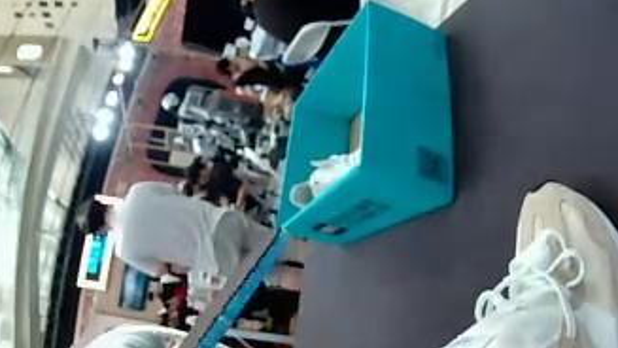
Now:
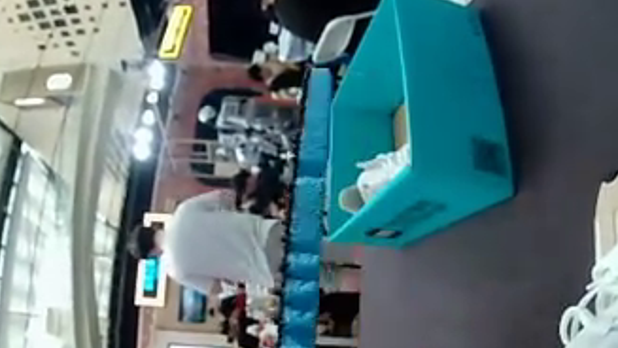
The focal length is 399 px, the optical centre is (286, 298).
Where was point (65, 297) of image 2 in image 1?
[8, 273]
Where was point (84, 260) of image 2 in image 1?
[31, 236]
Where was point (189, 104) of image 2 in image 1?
[154, 90]
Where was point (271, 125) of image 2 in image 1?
[231, 119]
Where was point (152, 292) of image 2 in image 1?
[94, 275]
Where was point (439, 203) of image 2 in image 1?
[382, 204]
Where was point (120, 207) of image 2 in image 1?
[72, 186]
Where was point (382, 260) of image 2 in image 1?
[325, 255]
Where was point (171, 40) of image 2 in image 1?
[146, 24]
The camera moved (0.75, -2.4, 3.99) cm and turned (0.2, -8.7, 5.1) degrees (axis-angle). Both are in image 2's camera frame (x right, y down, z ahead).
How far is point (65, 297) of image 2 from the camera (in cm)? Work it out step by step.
Same point in image 1: (8, 273)
Lens distortion: too large to triangulate
Depth ≈ 634.2 cm
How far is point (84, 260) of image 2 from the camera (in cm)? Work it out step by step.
Same point in image 1: (31, 236)
Lens distortion: too large to triangulate
Depth ≈ 636.5 cm
